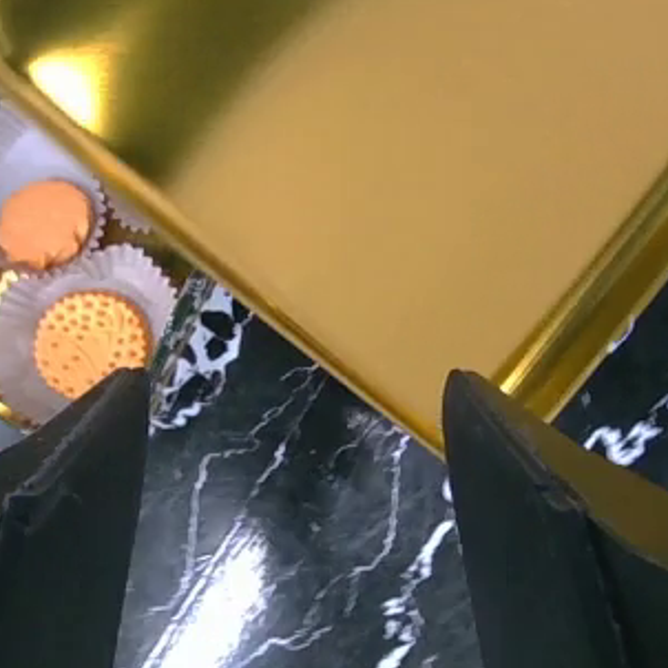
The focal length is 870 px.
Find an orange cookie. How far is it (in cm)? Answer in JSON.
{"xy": [96, 335], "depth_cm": 35.8}
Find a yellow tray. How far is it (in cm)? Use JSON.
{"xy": [443, 105], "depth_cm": 22.0}
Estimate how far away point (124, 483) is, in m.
0.134
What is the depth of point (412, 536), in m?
0.370
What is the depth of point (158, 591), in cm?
36.6
